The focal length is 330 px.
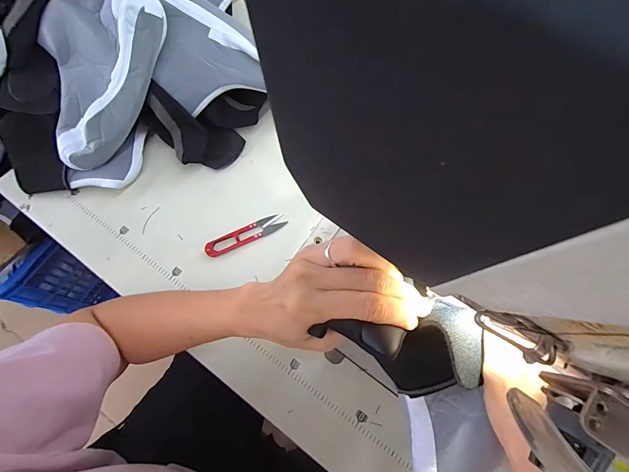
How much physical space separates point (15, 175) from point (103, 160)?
12.4 centimetres

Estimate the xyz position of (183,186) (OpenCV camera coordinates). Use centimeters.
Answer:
(-19.6, -7.4, 48.5)

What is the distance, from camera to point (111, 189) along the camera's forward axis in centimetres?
46.8

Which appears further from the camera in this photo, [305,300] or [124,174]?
[124,174]

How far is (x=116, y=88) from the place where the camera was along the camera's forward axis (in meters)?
0.43

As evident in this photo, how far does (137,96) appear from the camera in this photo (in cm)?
43.2

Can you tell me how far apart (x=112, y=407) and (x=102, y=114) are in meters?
0.45

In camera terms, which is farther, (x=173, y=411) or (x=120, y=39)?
(x=173, y=411)

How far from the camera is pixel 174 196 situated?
478 millimetres

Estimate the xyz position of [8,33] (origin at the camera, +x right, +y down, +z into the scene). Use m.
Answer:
(-0.391, -0.258, 0.415)

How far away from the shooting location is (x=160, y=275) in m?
0.43

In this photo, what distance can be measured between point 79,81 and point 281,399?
0.49 metres

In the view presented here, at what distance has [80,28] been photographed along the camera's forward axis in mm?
409

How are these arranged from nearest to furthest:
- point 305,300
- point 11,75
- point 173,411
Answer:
1. point 305,300
2. point 11,75
3. point 173,411

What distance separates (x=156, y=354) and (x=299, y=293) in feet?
0.72

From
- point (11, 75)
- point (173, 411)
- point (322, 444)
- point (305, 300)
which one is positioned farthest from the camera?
point (173, 411)

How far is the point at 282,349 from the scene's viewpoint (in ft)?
1.34

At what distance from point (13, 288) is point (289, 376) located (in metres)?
0.55

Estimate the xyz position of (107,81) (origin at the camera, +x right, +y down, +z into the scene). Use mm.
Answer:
(-271, -203, 426)

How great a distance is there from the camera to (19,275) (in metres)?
0.58

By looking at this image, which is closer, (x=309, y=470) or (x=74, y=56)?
(x=74, y=56)

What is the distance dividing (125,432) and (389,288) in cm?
54.6

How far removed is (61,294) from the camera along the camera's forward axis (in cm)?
69.3
